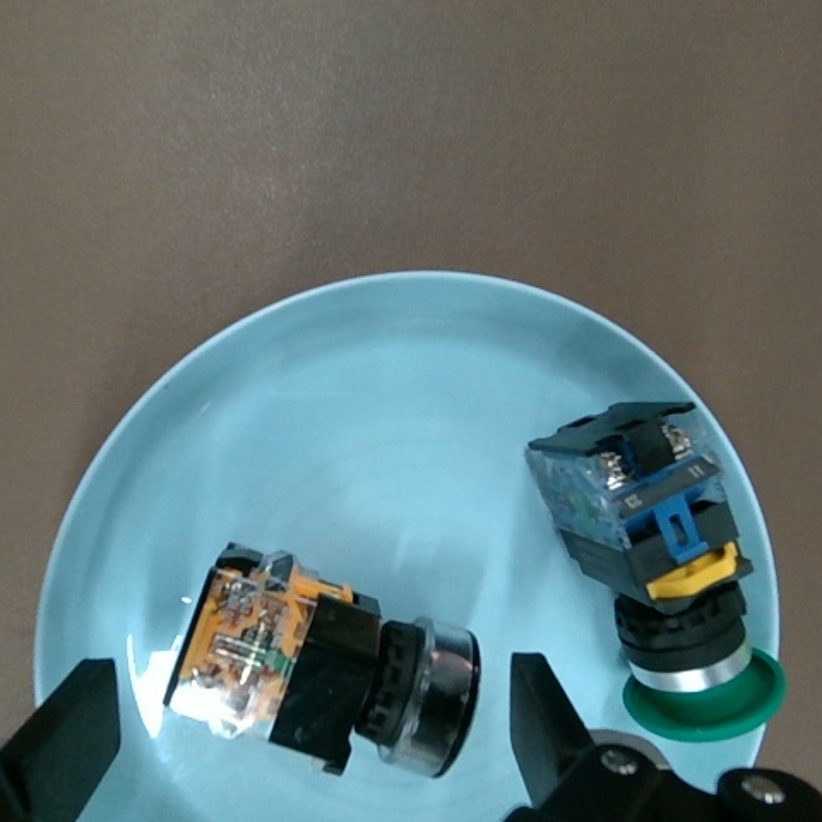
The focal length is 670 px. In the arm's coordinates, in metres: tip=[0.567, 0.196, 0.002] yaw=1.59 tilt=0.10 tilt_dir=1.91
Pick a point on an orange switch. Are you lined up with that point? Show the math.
Orange switch: pixel (322, 658)
Spot straight below the gripper: (318, 669)
Error right in the picture ≈ 0.000 m
Error up in the picture ≈ 0.012 m
Picture right, in the arm's axes = (cos(yaw), sin(yaw)) = (cos(1.59), sin(1.59)) = (-0.019, 1.000)
Picture up, in the arm's axes = (-sin(yaw), cos(yaw)) = (-1.000, -0.019)
Move = error right × picture right + error up × picture up = 0.000 × (-0.019, 1.000) + 0.012 × (-1.000, -0.019) = (-0.012, 0.000) m
Target = tip + move = (0.567, 0.196) + (-0.012, 0.000) = (0.555, 0.196) m
Length of the move = √((-0.012)² + 0.000²) = 0.012 m
Lined up (within 0.02 m)? 0.012 < 0.02, so yes
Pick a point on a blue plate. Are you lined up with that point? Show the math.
Blue plate: pixel (372, 367)
Spot straight below the gripper: (318, 669)
Error right in the picture ≈ 0.016 m
Error up in the picture ≈ 0.075 m
Picture right, in the arm's axes = (cos(yaw), sin(yaw)) = (cos(1.59), sin(1.59)) = (-0.019, 1.000)
Picture up, in the arm's axes = (-sin(yaw), cos(yaw)) = (-1.000, -0.019)
Move = error right × picture right + error up × picture up = 0.016 × (-0.019, 1.000) + 0.075 × (-1.000, -0.019) = (-0.075, 0.015) m
Target = tip + move = (0.567, 0.196) + (-0.075, 0.015) = (0.492, 0.211) m
Length of the move = √((-0.075)² + 0.015²) = 0.076 m
Lined up (within 0.02 m)? 0.076 ≥ 0.02, so no
